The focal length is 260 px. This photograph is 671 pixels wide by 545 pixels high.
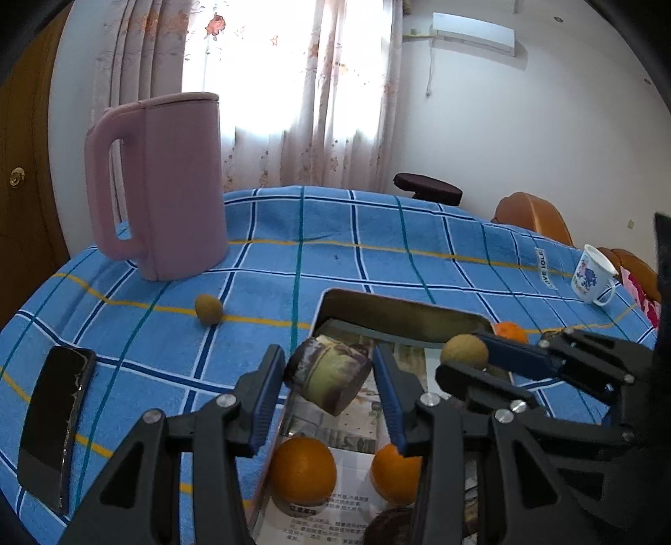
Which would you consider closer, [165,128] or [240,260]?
[165,128]

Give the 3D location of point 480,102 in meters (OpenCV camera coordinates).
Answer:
(1.418, -1.708, 1.598)

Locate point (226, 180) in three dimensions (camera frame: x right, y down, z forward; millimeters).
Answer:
(-429, -448, 955)

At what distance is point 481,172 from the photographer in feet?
6.388

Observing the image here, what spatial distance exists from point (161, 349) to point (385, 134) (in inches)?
95.83

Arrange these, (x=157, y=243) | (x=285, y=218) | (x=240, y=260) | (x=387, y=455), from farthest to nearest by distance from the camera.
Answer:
(x=285, y=218) > (x=240, y=260) > (x=157, y=243) > (x=387, y=455)

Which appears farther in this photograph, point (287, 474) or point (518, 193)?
point (518, 193)

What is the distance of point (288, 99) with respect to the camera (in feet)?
3.341

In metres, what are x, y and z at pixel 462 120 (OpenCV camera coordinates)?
(1.268, -1.570, 1.790)

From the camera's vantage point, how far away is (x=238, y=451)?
0.065 meters

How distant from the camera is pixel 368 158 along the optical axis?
6.330ft

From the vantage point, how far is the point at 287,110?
1.061 metres

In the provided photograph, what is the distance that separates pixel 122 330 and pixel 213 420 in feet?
0.681

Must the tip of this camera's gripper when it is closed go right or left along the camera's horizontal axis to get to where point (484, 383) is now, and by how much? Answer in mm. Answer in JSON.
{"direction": "right", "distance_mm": 71}

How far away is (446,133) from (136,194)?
2.588 metres

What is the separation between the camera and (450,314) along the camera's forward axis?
19.9 cm

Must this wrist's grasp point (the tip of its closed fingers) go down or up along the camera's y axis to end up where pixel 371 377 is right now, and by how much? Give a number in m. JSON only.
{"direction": "down", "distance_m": 0.037}

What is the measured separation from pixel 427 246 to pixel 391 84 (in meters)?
2.260

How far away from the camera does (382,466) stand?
0.112 m

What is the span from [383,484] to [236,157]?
46.85 inches

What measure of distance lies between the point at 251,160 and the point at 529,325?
1175 mm

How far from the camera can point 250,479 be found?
0.115 meters

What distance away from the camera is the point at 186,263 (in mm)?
269

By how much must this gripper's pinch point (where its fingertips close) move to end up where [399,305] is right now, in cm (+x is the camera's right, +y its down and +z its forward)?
(5.9, -1.9, 7.5)

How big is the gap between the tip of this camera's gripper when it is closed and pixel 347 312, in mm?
93

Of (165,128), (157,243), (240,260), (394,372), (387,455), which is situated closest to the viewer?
(394,372)
